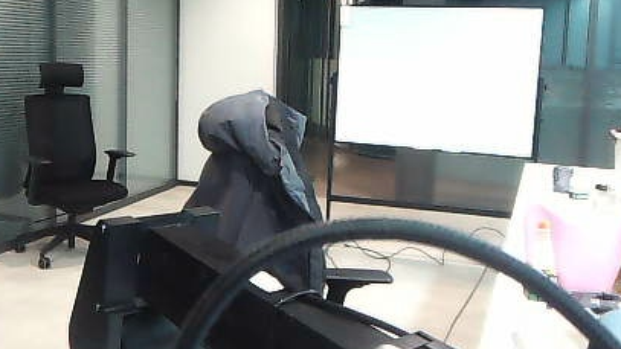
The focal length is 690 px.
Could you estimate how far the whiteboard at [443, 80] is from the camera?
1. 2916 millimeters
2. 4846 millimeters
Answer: 1
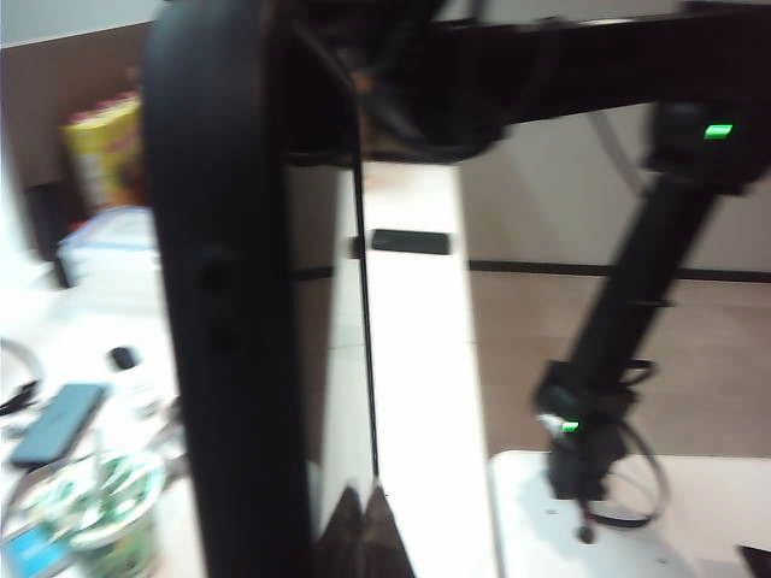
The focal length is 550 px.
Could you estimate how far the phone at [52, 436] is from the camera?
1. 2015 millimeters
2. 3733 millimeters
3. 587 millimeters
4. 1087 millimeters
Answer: 3
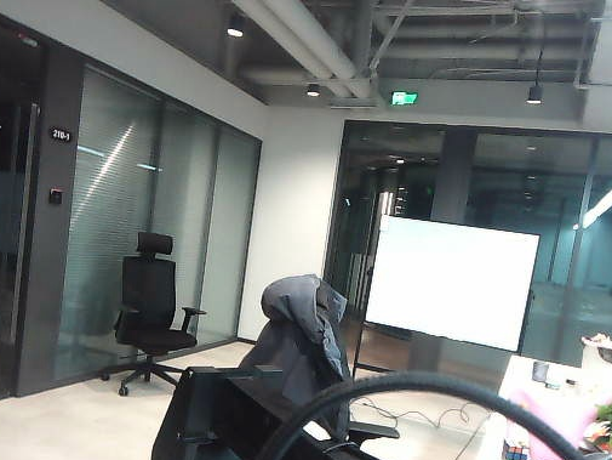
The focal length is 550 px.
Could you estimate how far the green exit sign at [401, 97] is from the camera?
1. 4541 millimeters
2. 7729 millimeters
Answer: 1
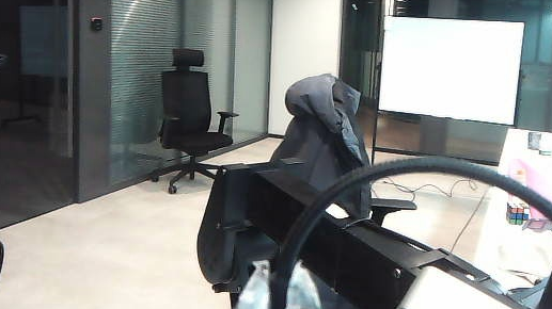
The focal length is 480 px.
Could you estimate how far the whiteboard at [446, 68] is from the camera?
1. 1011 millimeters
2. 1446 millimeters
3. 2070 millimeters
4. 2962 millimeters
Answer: 4
